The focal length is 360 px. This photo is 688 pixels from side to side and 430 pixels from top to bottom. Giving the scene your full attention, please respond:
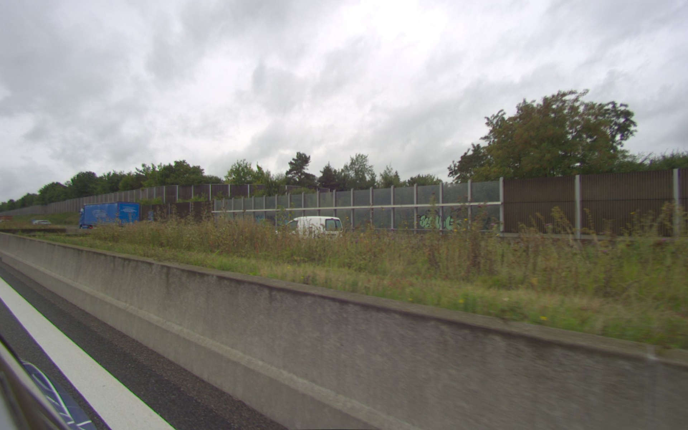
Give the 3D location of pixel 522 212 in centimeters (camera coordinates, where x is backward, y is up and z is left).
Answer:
(-2131, 6, -1099)

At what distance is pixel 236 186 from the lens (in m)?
74.9

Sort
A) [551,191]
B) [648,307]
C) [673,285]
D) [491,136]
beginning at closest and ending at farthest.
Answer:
1. [648,307]
2. [673,285]
3. [551,191]
4. [491,136]

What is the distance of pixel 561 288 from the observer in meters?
3.10

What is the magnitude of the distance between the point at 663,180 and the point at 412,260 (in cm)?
1955

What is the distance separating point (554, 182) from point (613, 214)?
3.16m

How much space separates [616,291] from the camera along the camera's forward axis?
2.83 metres

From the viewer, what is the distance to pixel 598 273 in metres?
3.73

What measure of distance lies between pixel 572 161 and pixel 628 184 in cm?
771

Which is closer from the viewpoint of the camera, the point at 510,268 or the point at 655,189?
the point at 510,268

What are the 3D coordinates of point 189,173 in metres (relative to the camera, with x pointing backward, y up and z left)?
(-78.71, 8.70, 32.83)

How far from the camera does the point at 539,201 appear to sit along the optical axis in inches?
817

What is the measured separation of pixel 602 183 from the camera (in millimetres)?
18816

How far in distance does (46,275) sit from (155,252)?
280 cm

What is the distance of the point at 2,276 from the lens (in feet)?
31.4

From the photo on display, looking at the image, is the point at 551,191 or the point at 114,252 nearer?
the point at 114,252

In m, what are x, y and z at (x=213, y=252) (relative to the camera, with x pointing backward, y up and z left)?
(-6.94, -0.73, 2.44)

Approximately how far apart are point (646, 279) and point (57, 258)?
9.76 meters

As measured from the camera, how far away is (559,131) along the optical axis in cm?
2589

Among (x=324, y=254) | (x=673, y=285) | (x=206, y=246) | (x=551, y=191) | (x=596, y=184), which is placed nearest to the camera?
(x=673, y=285)

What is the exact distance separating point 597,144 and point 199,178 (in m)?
69.7

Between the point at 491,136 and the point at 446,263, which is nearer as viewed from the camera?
the point at 446,263

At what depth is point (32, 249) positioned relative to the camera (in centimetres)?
948
